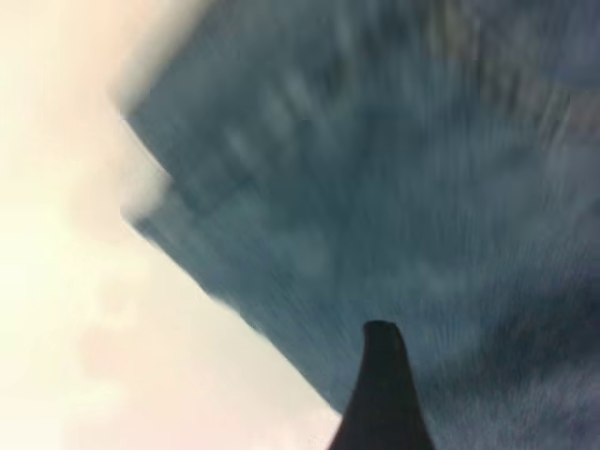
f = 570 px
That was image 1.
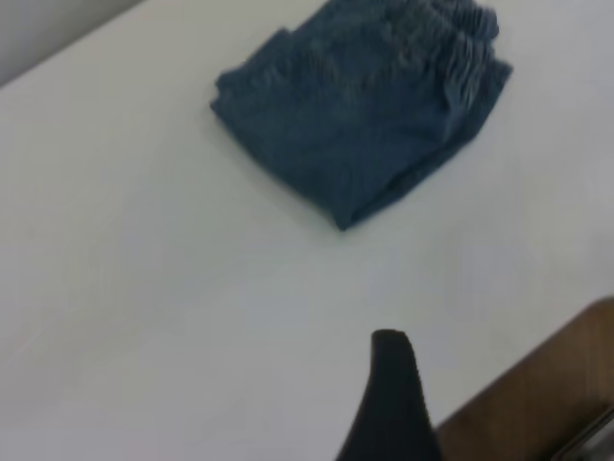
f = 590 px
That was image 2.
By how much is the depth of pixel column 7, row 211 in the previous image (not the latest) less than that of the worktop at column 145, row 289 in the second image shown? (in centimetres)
34.7 cm
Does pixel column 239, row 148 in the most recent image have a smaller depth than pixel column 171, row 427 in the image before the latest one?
No
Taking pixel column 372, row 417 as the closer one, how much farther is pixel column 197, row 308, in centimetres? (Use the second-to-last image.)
15.5 cm
